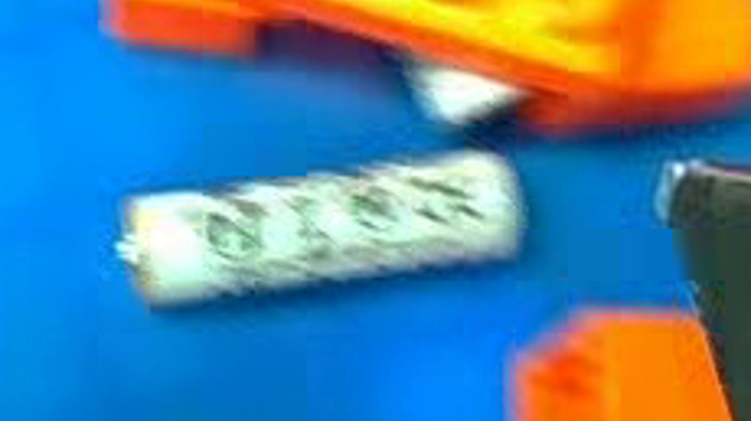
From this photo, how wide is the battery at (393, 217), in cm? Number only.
1.3

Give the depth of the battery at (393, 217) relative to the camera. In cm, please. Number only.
14.9

